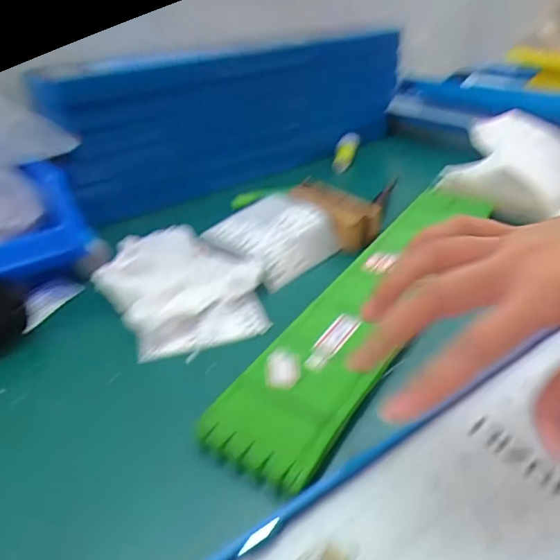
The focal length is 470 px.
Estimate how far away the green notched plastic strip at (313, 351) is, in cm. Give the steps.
Edge pixels: (433, 189), (242, 469)
True size ≈ 24.8 cm
Size in pixels = √((433 − 242)² + (469 − 189)²) = 339 px
Depth = focal length × true size / size in pixels = 470 × 24.8 / 339 = 34.4 cm
